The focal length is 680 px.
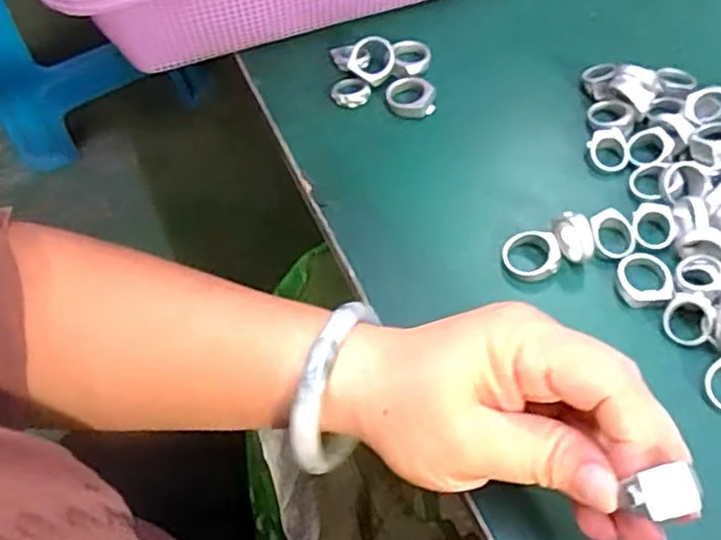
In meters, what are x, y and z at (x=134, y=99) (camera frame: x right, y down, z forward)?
(-0.424, -0.323, 1.295)

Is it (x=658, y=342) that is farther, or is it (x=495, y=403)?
(x=658, y=342)

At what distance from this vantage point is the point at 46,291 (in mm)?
294

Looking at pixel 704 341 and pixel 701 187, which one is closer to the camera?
pixel 704 341

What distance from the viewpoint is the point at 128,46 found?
1.267ft

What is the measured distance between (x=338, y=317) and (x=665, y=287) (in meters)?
0.164

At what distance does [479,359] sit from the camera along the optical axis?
0.227 m

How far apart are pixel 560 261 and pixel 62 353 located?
0.746ft

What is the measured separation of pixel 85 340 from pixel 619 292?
9.52 inches

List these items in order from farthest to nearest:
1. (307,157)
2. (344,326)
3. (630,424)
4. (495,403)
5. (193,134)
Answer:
1. (193,134)
2. (307,157)
3. (344,326)
4. (495,403)
5. (630,424)

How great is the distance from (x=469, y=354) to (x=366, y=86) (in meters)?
0.224

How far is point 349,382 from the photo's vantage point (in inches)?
9.63

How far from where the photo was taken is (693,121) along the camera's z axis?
37.0cm

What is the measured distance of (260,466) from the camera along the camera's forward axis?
0.426m

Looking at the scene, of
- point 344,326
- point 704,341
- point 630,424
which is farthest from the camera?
point 704,341

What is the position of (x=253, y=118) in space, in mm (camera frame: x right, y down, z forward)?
(-206, -295, 1318)

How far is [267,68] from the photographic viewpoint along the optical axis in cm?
42.4

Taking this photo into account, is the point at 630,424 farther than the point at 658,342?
No

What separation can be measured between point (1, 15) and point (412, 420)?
3.908ft

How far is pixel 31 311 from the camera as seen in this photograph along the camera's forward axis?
0.292m

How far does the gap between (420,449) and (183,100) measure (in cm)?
119.4

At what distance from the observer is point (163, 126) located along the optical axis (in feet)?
4.382

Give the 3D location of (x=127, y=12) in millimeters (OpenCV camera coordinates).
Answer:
(-120, -134, 354)
